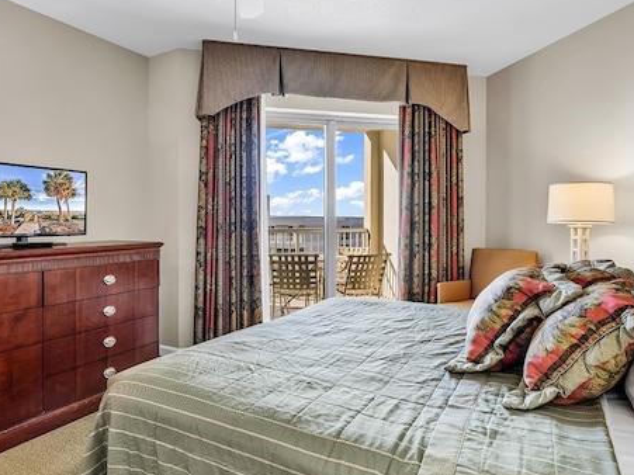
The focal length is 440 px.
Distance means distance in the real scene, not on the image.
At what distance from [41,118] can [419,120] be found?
312cm

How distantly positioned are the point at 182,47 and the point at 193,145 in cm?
82

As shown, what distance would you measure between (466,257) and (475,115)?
54.7 inches

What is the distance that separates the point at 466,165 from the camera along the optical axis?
4387 mm

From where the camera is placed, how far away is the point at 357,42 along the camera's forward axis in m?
3.59

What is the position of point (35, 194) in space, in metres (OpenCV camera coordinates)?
(-1.91, -0.29, 2.92)

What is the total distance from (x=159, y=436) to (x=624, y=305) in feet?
4.49

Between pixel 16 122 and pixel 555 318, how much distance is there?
3.27m

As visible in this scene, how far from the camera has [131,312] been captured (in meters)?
3.04

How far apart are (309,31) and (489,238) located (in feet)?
8.47

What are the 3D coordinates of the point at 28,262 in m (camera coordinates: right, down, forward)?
(-1.58, 0.13, 2.37)

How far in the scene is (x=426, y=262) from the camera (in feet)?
13.8

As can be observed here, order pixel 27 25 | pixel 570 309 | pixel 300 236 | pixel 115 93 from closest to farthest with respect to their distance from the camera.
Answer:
1. pixel 570 309
2. pixel 27 25
3. pixel 115 93
4. pixel 300 236

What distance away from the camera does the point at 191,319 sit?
12.4 feet

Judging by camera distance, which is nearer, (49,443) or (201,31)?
(49,443)

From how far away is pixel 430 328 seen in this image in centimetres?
212

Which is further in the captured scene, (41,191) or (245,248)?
(245,248)

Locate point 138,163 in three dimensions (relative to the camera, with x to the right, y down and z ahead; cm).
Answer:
(-156, -64, 378)

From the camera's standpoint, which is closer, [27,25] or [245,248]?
[27,25]

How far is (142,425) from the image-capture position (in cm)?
135

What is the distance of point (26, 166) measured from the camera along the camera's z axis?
112 inches

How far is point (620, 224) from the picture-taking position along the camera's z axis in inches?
126

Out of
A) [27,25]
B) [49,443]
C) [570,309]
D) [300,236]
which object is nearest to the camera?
[570,309]
